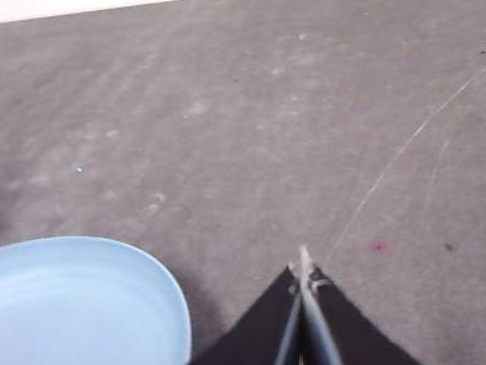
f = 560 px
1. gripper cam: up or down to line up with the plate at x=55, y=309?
down
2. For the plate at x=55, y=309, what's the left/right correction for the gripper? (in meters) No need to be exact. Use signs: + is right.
-0.13
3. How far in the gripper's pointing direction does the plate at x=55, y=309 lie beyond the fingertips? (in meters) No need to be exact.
0.14
